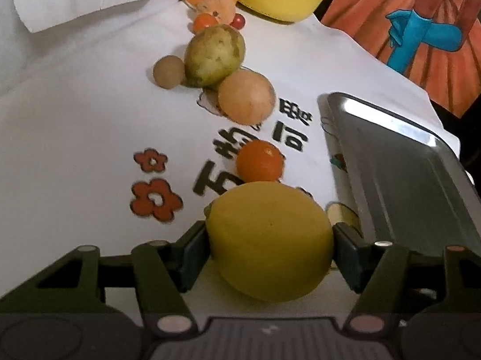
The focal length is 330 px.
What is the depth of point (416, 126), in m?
0.41
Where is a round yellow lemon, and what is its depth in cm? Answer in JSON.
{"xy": [271, 239], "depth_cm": 12.4}
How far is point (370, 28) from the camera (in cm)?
88.9
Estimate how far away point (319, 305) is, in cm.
17.3
